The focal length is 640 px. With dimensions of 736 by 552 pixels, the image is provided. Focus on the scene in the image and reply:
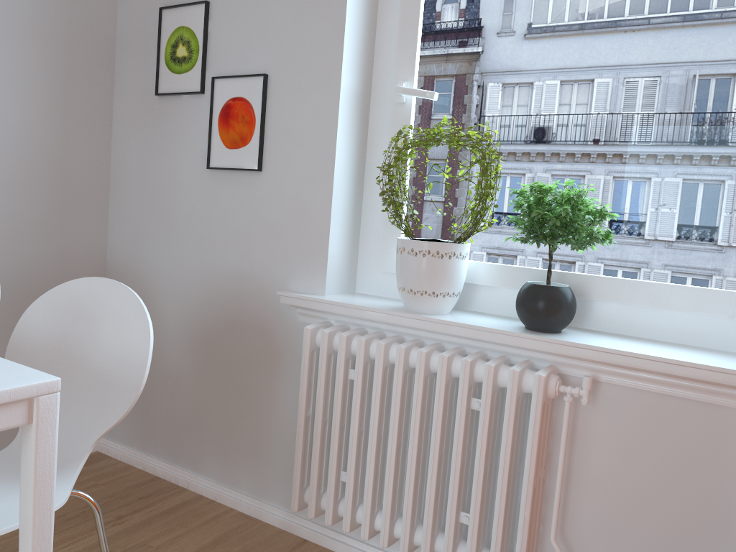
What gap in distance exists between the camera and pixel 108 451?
8.63 feet

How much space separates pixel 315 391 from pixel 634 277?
97 centimetres

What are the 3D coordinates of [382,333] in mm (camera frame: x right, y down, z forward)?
(101, 192, 1905)

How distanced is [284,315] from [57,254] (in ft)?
3.19

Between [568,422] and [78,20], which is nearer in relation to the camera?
[568,422]

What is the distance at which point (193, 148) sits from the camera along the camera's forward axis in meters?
2.33

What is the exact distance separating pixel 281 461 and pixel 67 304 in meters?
0.93

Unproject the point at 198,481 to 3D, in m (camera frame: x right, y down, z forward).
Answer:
(-0.56, 0.79, 2.36)

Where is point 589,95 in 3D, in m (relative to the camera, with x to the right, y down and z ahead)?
(0.66, -0.47, 1.74)

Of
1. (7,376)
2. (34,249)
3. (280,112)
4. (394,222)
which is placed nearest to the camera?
(7,376)

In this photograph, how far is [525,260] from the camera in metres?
1.85

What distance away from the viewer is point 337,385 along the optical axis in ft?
6.09

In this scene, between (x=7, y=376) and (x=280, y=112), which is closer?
(x=7, y=376)

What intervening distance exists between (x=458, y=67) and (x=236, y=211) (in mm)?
884

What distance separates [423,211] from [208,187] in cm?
80

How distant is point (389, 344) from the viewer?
180cm

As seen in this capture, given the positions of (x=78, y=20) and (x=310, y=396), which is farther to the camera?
(x=78, y=20)

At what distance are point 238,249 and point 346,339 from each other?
603 millimetres

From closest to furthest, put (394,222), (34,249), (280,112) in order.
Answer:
(394,222), (280,112), (34,249)

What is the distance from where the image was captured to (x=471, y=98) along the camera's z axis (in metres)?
1.93

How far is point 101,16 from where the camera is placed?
2475mm

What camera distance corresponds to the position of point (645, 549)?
1550 millimetres

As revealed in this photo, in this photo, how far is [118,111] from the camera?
255 cm
